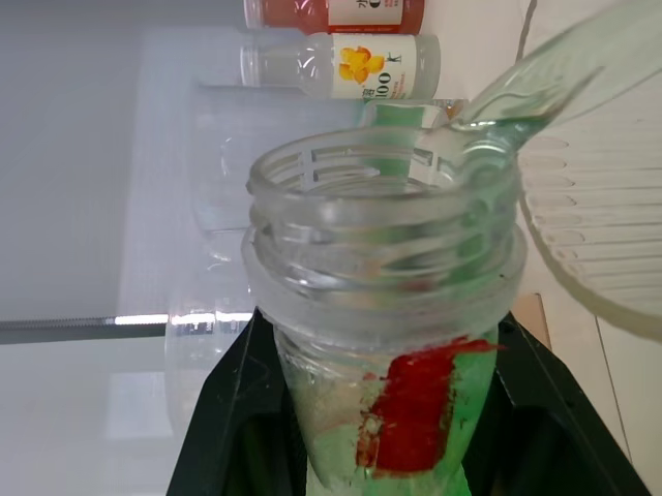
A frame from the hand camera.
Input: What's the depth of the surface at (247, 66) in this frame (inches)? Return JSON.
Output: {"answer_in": 16.0}
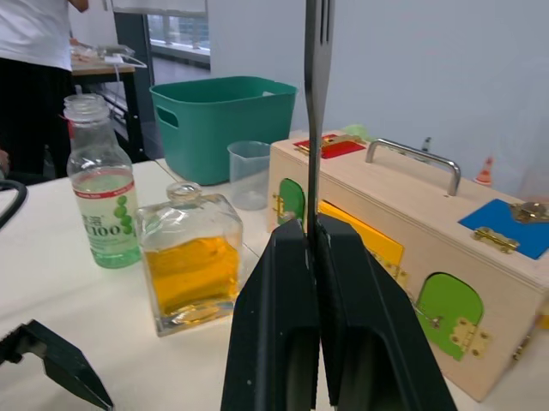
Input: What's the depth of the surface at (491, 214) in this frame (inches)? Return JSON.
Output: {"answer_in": 11.4}
